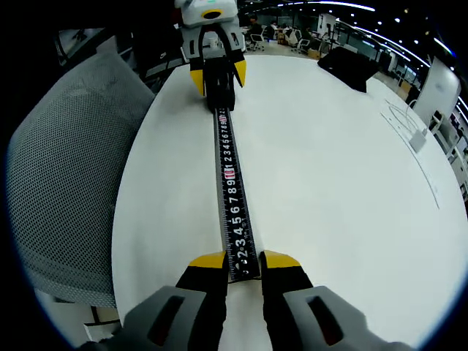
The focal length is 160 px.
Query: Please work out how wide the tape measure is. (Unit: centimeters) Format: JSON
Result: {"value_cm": 2.6}
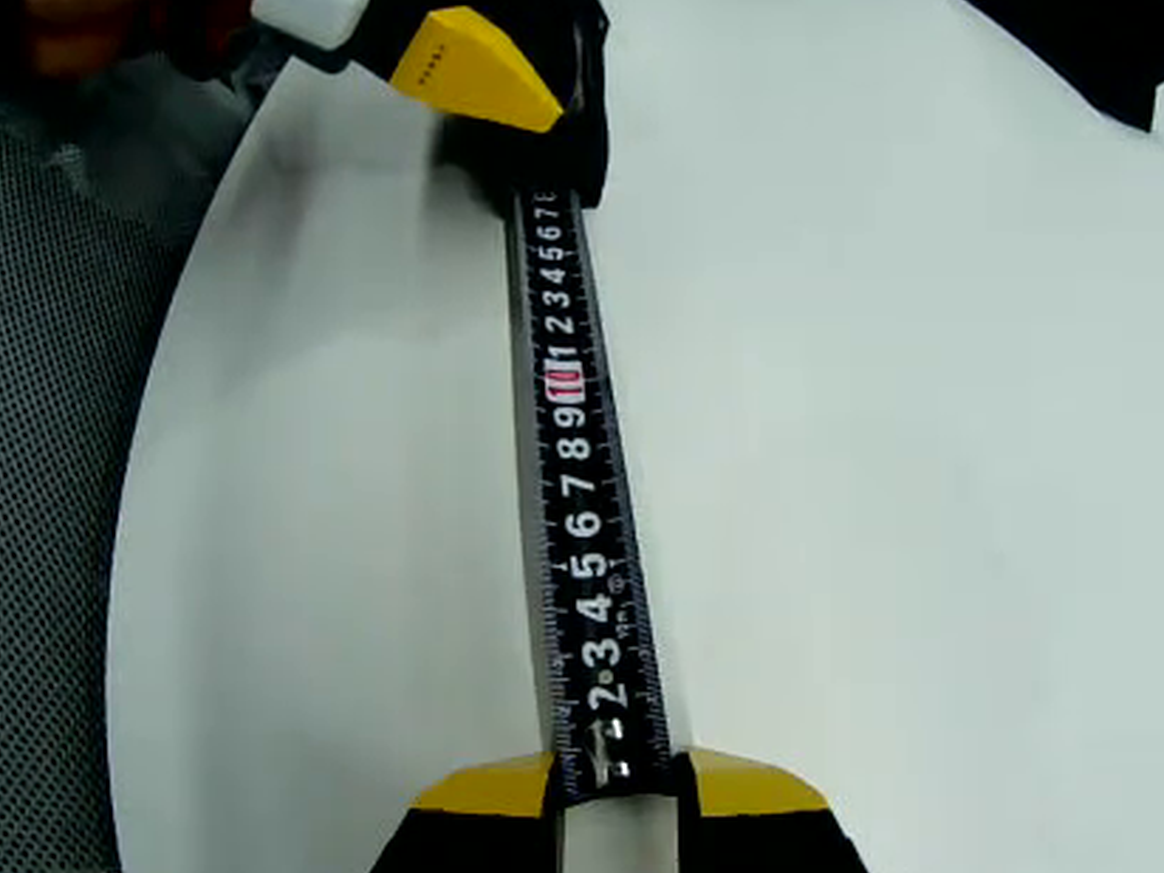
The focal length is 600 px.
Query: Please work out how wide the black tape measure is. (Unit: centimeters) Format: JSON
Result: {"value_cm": 2.3}
